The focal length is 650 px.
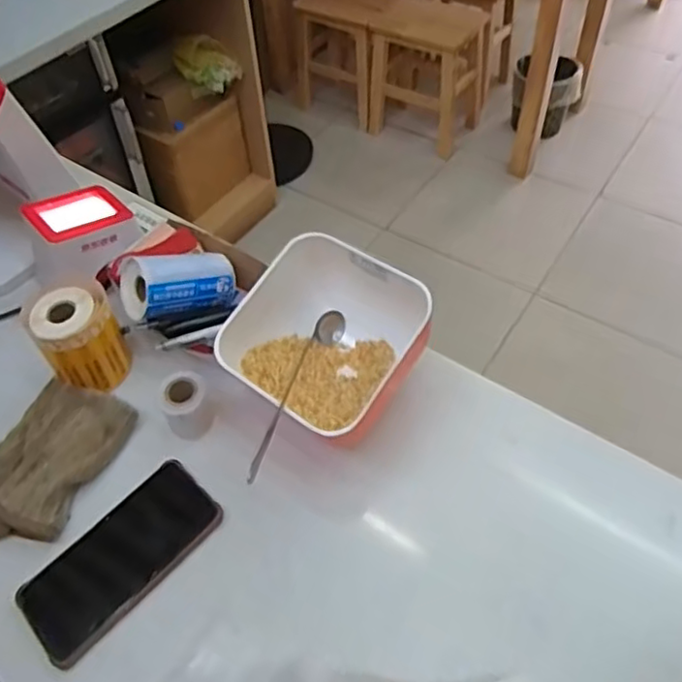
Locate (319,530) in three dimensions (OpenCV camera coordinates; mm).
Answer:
(-21, 160, 600)

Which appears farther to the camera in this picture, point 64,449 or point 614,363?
point 614,363

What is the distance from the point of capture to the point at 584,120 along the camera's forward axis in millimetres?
2540

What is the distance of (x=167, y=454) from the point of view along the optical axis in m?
0.635

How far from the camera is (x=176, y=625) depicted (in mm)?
557

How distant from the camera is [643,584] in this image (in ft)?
1.858

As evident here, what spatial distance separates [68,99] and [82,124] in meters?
0.072

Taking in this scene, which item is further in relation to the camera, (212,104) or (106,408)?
(212,104)

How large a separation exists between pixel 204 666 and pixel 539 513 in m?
0.292

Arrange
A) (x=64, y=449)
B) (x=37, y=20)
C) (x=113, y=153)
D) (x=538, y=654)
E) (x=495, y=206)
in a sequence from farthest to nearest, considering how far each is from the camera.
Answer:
(x=495, y=206) > (x=113, y=153) > (x=37, y=20) > (x=64, y=449) > (x=538, y=654)

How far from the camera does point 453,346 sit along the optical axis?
191.5 centimetres

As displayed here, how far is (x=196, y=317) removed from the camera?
70.3 centimetres

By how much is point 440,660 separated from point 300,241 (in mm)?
365

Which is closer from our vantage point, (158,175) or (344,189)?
(158,175)

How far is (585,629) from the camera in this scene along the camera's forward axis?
21.68 inches

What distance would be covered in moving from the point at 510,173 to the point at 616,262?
19.44 inches

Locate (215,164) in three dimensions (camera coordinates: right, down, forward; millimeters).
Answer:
(-392, -553, 1934)

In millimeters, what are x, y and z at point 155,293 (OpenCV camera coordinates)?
(-189, -51, 648)

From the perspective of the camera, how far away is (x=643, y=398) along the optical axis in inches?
70.46

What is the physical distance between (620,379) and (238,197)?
123.7 centimetres

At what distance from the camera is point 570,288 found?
77.38 inches

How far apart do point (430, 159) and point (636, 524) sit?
197.7 centimetres

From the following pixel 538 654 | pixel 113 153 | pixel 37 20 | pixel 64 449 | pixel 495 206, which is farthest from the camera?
pixel 495 206
